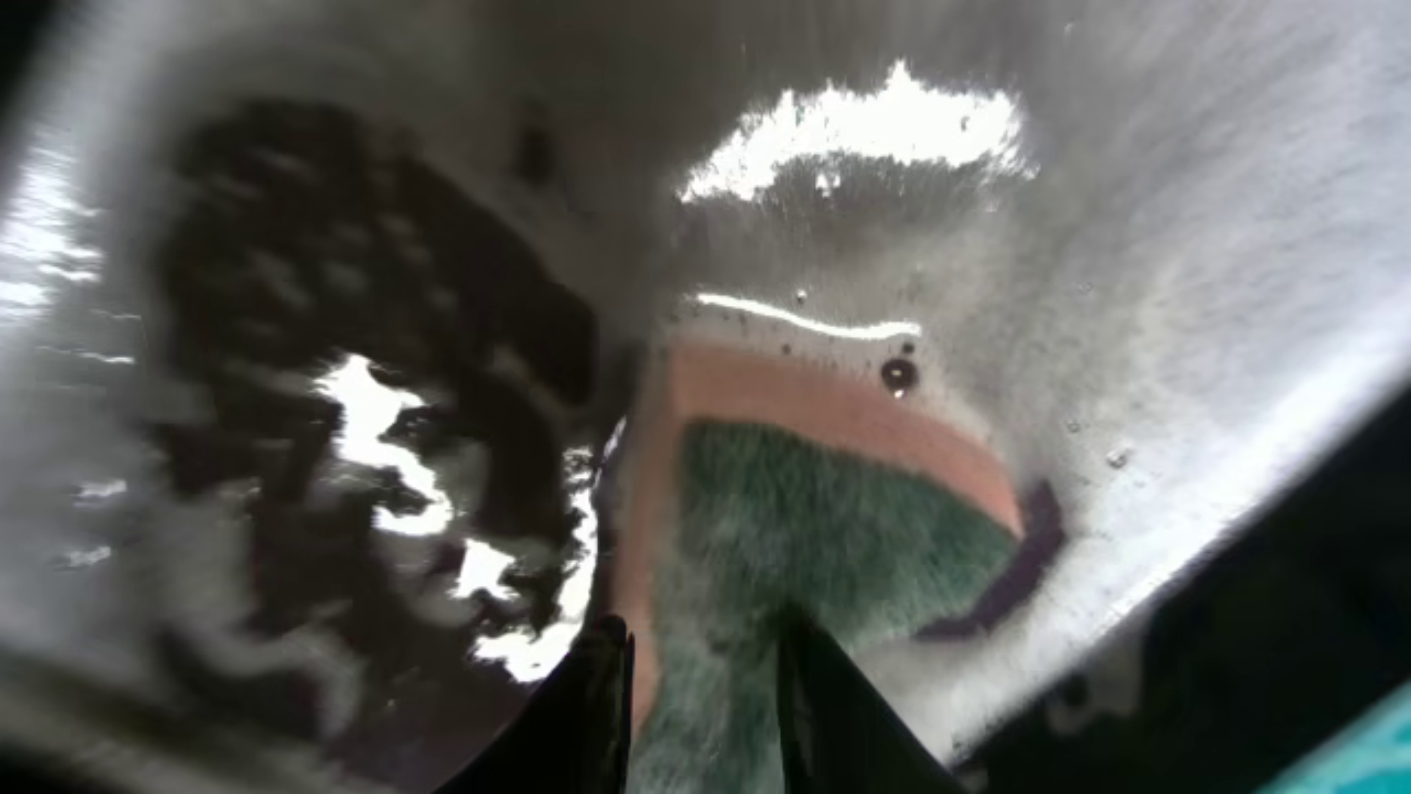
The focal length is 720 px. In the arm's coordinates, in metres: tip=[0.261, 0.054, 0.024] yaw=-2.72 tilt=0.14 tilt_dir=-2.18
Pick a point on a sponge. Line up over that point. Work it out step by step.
Sponge: pixel (816, 503)
Where the gripper would land: (690, 585)
Gap right in the picture: about 0.020 m
Gap up in the picture: about 0.012 m
Picture right, in the arm's axes = (cos(yaw), sin(yaw)) = (cos(-2.72), sin(-2.72)) = (-0.912, -0.409)
Picture up, in the arm's axes = (-sin(yaw), cos(yaw)) = (0.409, -0.912)
Move = gap right * picture right + gap up * picture up = 0.020 * (-0.912, -0.409) + 0.012 * (0.409, -0.912) = (-0.013, -0.019) m
Goal = tip + move = (0.261, 0.054) + (-0.013, -0.019) = (0.248, 0.035) m
Length of the move = sqrt((-0.013)^2 + (-0.019)^2) = 0.023 m
Already lined up (within 0.02 m)? 0.023 >= 0.02, so no
